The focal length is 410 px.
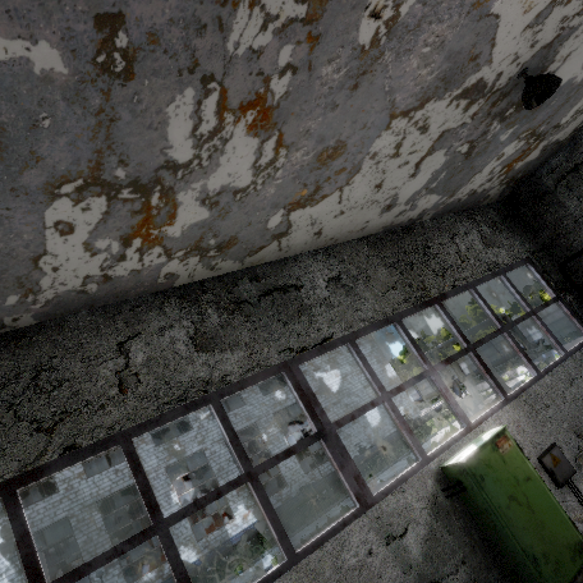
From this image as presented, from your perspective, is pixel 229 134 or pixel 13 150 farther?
pixel 229 134

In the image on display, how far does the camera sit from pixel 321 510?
23.3 metres

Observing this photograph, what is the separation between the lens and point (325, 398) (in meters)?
33.9

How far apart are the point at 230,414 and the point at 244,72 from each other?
1126 inches

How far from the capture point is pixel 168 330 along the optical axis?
598 centimetres

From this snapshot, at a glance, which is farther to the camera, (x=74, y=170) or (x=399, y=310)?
(x=399, y=310)

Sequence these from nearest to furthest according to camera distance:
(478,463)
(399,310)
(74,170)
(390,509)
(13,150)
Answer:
(13,150) < (74,170) < (390,509) < (478,463) < (399,310)

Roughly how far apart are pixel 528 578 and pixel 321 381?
2909cm

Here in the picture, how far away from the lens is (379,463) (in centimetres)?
2739

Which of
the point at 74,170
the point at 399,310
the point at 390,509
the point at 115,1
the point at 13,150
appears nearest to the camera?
the point at 115,1

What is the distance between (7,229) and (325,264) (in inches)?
214

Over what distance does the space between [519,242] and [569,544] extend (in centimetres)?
748

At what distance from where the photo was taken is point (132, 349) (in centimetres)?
560

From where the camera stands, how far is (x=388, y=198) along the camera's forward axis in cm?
795

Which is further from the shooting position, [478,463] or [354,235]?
[354,235]

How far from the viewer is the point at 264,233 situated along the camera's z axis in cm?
653

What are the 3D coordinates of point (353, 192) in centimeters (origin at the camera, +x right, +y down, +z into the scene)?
(100, -160, 698)

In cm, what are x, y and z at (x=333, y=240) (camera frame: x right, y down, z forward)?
(80, -96, 828)

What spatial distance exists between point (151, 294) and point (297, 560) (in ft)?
13.9

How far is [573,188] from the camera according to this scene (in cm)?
1101

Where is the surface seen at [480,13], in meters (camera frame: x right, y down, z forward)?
(2.07, -3.05, 4.96)

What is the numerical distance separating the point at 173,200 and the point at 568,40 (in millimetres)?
6204

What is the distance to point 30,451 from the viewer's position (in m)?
4.45
